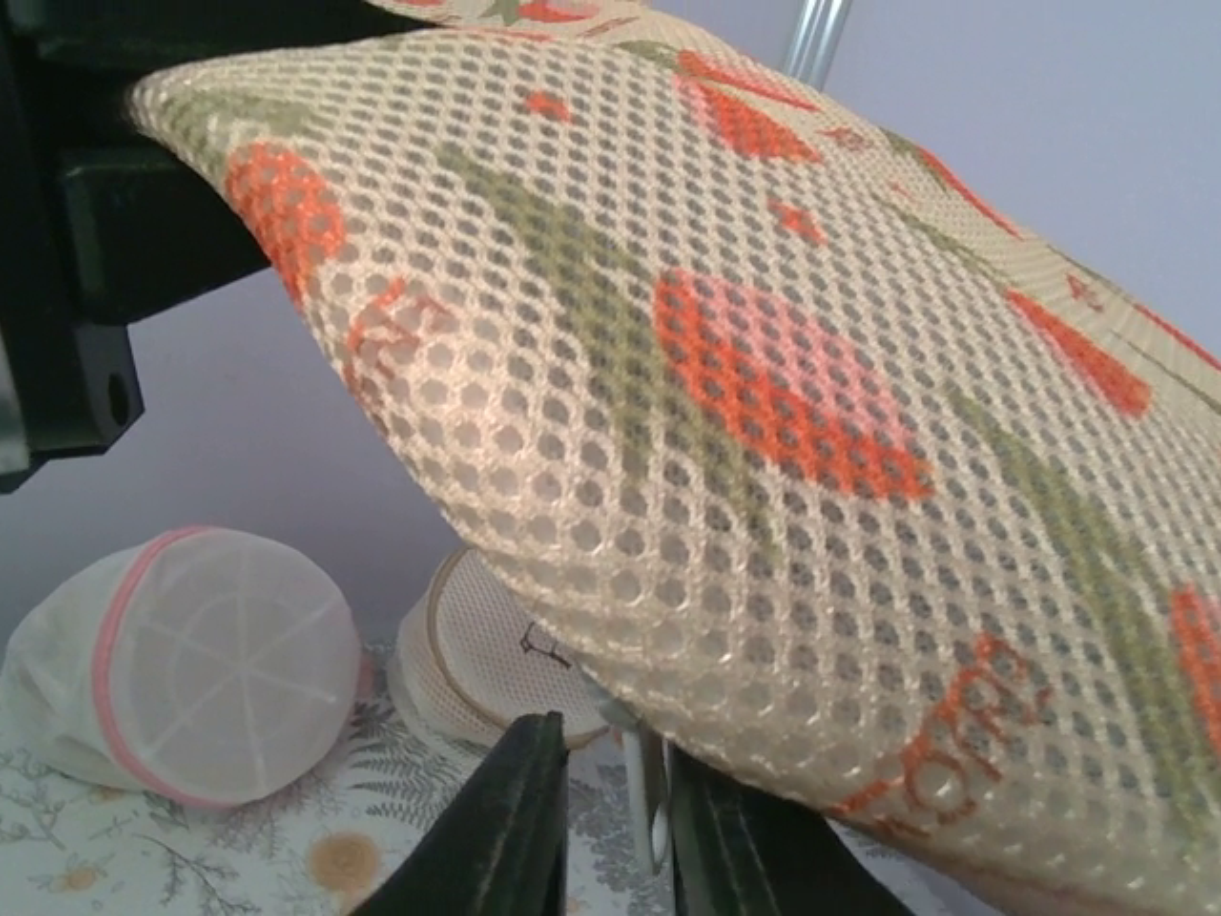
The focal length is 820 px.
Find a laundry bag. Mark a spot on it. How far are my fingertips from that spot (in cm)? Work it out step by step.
Where the fingertips would meet: pixel (634, 757), depth ≈ 9.5 cm
Laundry bag: pixel (184, 663), depth ≈ 45.3 cm
Forward = object depth − fingertip depth = 45.3 − 9.5 = 35.8 cm
Right of the fingertips ≈ -24.3 cm
Down from the fingertips ≈ 7.6 cm
Straight-line distance = √(forward² + right² + down²) = √(35.8² + (-24.3)² + 7.6²) = 43.9 cm
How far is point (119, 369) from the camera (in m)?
0.119
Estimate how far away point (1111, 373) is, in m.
0.097
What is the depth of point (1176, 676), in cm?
7.3
